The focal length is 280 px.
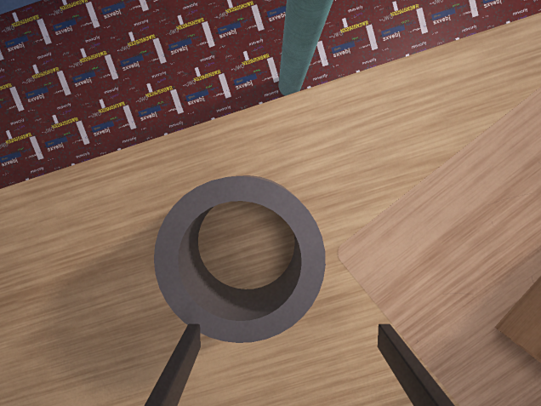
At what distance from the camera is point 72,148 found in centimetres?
113.0

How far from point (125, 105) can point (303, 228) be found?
1185mm

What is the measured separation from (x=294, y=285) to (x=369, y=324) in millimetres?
94

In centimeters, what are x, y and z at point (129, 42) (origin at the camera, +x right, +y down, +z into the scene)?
(-54.6, -62.5, 108.6)

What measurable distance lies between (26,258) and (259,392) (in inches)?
8.54

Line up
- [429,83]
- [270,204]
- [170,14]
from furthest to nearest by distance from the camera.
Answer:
[170,14]
[429,83]
[270,204]

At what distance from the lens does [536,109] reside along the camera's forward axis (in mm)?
208

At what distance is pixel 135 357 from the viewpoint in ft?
0.754

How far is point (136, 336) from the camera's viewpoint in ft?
0.747

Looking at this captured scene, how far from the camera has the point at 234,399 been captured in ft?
0.767

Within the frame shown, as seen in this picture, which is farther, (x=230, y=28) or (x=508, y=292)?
(x=230, y=28)

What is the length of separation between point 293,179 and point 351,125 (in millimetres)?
59

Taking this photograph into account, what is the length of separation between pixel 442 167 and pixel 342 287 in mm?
120

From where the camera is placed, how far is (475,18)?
1077mm

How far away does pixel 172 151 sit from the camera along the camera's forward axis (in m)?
0.211

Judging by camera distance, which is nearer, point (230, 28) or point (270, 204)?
point (270, 204)

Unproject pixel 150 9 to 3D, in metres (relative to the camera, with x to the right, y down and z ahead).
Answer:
(-0.461, -0.741, 1.073)

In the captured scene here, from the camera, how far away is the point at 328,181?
21.4 centimetres

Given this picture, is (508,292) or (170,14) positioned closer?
(508,292)

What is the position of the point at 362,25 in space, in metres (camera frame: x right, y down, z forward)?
(0.358, -0.687, 1.079)

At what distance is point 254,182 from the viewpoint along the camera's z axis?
166 mm

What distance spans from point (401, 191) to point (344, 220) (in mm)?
48

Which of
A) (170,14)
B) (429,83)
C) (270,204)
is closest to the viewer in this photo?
(270,204)
